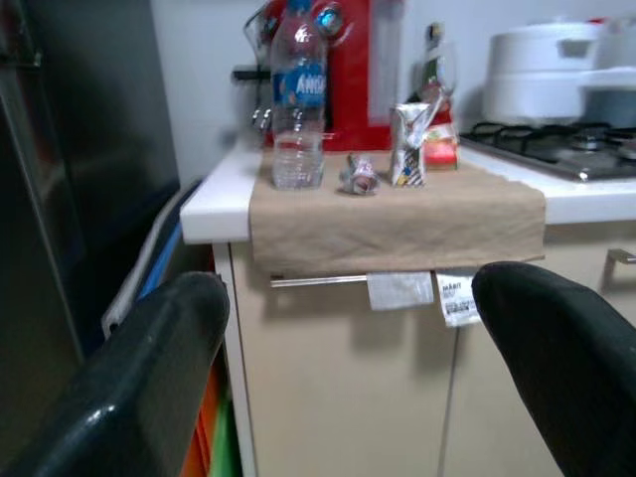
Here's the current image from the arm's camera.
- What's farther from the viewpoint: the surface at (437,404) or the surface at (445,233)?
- the surface at (437,404)
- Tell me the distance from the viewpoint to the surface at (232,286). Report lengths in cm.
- 47.1 centimeters
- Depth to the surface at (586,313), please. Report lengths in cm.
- 6.8 centimeters
